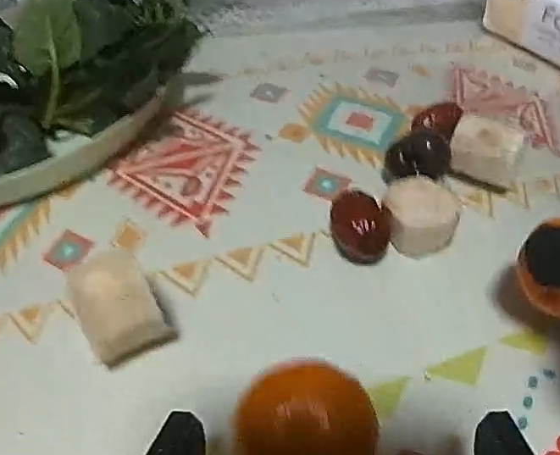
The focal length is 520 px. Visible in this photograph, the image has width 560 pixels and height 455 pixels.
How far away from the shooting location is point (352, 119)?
27.0 cm

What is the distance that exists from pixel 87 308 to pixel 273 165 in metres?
0.12

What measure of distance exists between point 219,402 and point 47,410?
0.194 feet

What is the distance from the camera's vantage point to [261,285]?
0.19m

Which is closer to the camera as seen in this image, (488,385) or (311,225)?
(488,385)

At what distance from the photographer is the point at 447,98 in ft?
0.95

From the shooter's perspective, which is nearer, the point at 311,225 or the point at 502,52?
the point at 311,225

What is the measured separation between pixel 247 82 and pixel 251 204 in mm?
113

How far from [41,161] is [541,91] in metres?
0.30

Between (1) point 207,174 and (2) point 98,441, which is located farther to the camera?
(1) point 207,174

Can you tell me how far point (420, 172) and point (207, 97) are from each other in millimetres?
138

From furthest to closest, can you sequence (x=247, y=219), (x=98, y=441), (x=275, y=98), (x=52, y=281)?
(x=275, y=98) > (x=247, y=219) > (x=52, y=281) > (x=98, y=441)

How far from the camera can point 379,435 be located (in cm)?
14.5

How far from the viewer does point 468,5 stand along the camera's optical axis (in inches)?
14.65

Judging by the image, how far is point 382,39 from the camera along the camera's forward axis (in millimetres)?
353

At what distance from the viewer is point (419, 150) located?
0.21 metres

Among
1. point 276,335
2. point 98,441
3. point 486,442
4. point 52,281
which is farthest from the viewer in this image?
point 52,281

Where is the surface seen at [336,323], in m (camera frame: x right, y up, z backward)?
(0.019, -0.033, -0.176)

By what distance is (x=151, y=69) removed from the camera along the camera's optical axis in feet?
0.77

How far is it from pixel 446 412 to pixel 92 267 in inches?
4.67

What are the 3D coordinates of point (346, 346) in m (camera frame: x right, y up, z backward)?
(0.022, -0.040, -0.168)

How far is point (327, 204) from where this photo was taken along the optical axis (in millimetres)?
221

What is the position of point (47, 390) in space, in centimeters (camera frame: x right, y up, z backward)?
(-8.0, -5.3, -15.8)
